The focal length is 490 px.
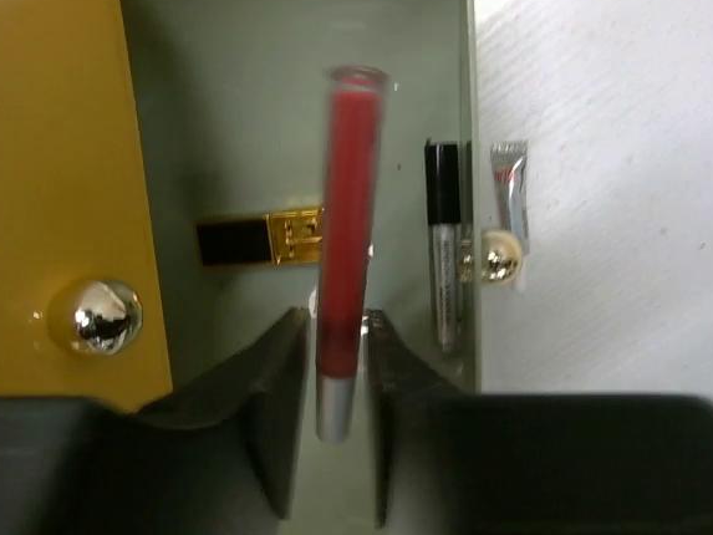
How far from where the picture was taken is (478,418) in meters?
0.034

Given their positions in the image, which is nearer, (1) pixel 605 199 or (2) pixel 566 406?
(2) pixel 566 406

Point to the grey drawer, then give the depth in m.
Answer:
(214, 111), 0.214 m

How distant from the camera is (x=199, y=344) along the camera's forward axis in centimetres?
24.6

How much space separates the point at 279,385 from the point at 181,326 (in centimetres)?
15.9

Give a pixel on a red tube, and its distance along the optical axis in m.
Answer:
[347,210], 0.124 m

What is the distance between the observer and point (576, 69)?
0.217 metres

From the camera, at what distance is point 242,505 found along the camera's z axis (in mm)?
74

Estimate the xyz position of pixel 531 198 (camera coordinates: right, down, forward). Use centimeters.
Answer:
(8.3, -3.3, 23.2)

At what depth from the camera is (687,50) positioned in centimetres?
20.7

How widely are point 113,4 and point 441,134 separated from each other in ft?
0.449

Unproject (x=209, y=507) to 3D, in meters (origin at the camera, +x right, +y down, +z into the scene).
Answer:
(-0.019, 0.031, 0.062)

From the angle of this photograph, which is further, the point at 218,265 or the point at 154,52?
the point at 218,265

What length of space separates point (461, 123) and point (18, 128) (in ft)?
0.540

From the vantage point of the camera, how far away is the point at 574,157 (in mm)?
224

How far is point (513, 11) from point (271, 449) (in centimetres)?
21.2

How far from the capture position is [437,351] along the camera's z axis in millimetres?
228

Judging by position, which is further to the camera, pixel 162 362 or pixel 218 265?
pixel 218 265

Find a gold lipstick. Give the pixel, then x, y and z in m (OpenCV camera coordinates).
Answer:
(264,239), at (-0.041, -0.012, 0.217)

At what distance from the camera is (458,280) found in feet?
0.690
